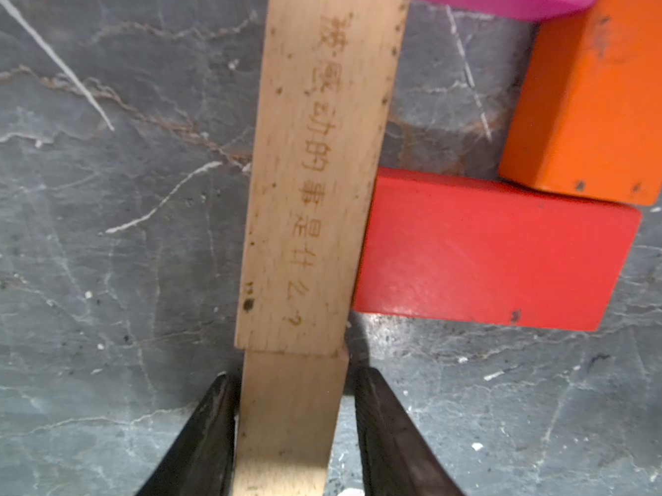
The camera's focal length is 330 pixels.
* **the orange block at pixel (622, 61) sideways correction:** Right by 6.1 cm
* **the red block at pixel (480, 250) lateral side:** Right
